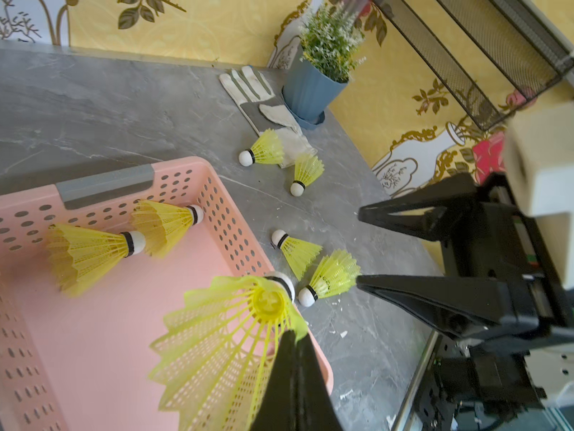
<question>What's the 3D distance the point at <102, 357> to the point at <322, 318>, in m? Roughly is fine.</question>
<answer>Looks like 0.28m.</answer>
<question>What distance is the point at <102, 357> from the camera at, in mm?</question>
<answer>241mm, roughly.</answer>
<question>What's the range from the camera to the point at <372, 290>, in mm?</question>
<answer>174mm or so.</answer>
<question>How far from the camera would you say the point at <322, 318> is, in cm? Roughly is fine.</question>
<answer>39cm.</answer>
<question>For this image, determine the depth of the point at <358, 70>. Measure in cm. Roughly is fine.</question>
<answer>It's roughly 69cm from the lens.</answer>
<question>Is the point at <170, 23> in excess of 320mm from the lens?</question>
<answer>Yes</answer>
